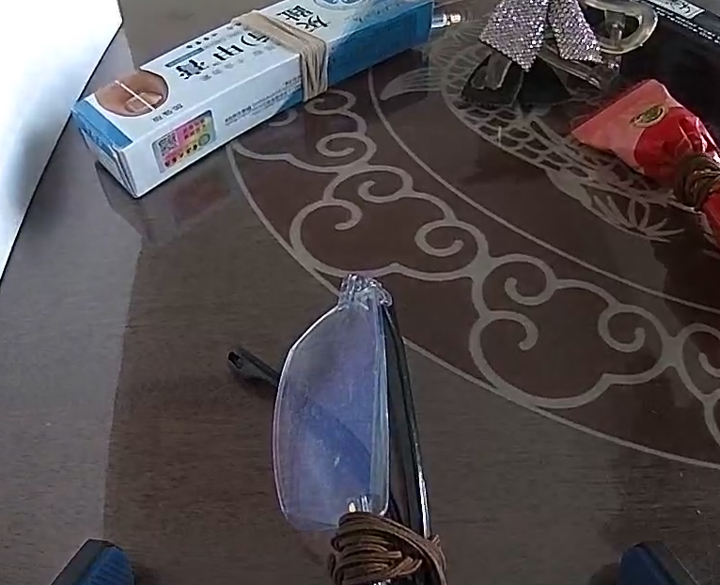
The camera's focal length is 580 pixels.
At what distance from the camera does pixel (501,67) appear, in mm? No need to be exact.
I'd estimate 200 millimetres.
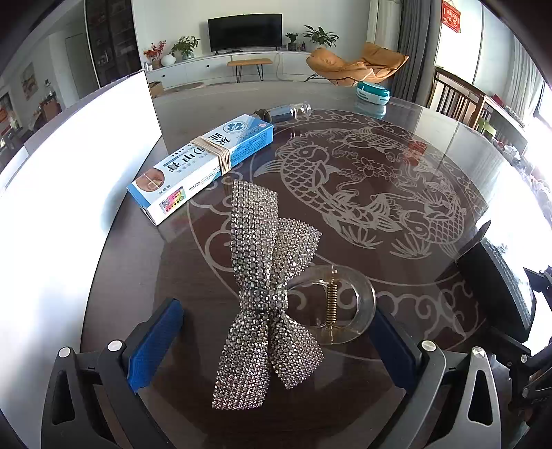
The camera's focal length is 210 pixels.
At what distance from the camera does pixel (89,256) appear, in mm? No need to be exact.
I'd estimate 101 millimetres.
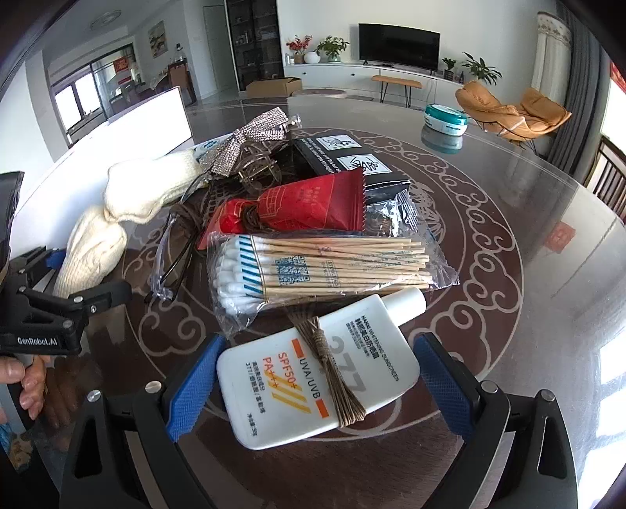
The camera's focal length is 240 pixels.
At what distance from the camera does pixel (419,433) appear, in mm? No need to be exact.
I'd estimate 88 millimetres.
